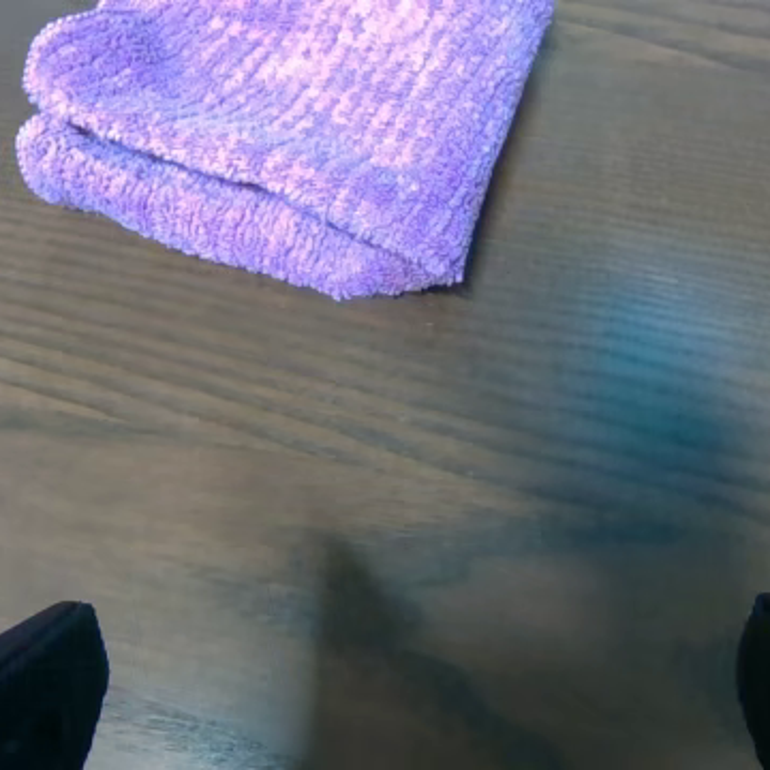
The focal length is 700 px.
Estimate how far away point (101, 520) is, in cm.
18.7
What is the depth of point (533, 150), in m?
0.240
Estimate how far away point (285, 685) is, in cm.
16.6
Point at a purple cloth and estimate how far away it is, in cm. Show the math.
Location: (279, 129)
Edges: (18, 149), (499, 149)
Apparent size = 499 - 18 = 481 px
Real size ≈ 15.2 cm
Distance = focal length * real size / apparent size = 700 * 15.2 / 481 = 22.1 cm
